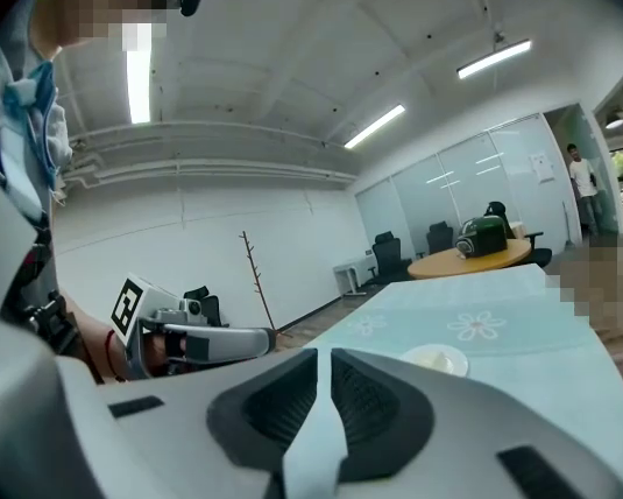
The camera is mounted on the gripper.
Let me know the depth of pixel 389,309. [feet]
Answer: 2 feet.
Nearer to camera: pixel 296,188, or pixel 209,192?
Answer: Pixel 209,192.
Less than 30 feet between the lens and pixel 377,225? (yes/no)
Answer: Yes.
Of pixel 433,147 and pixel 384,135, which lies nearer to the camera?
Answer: Pixel 433,147.
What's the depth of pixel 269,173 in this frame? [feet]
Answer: 10 feet.
